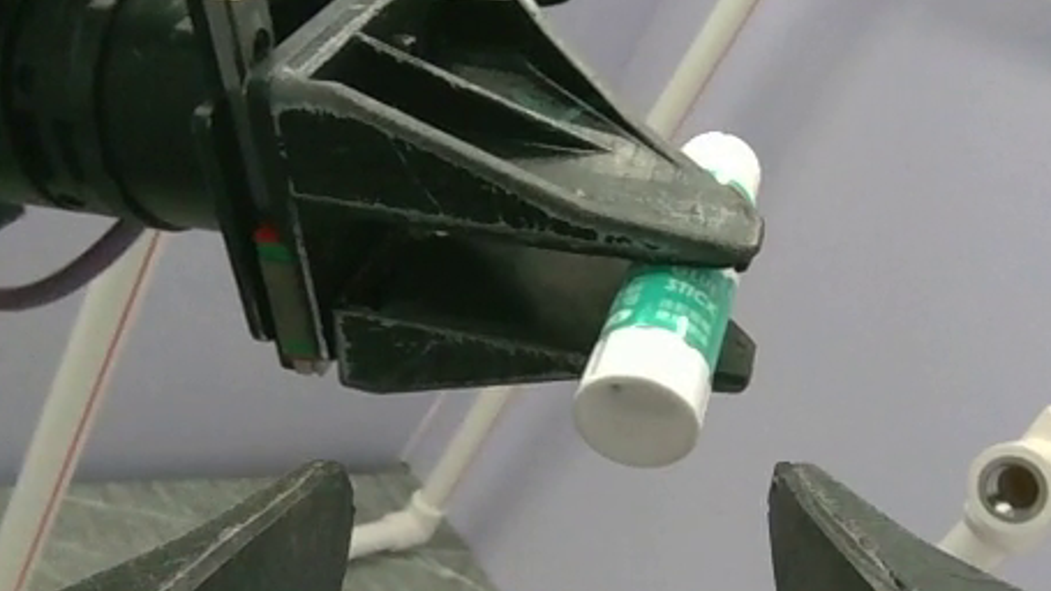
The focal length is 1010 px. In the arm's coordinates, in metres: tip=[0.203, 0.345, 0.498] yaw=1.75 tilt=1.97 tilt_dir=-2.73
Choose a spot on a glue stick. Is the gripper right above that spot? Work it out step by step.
Glue stick: at (671, 345)
Spot straight below the gripper: (559, 488)
Error right in the picture ≈ 0.006 m
Error up in the picture ≈ 0.011 m
Picture right, in the arm's axes = (cos(yaw), sin(yaw)) = (cos(1.75), sin(1.75)) = (-0.178, 0.984)
Picture up, in the arm's axes = (-sin(yaw), cos(yaw)) = (-0.984, -0.178)
Move = error right × picture right + error up × picture up = 0.006 × (-0.178, 0.984) + 0.011 × (-0.984, -0.178) = (-0.012, 0.004) m
Goal = tip + move = (0.203, 0.345) + (-0.012, 0.004) = (0.191, 0.349) m
Distance to move = √((-0.012)² + 0.004²) = 0.013 m
Lined up (within 0.02 m)? 0.013 < 0.02, so yes
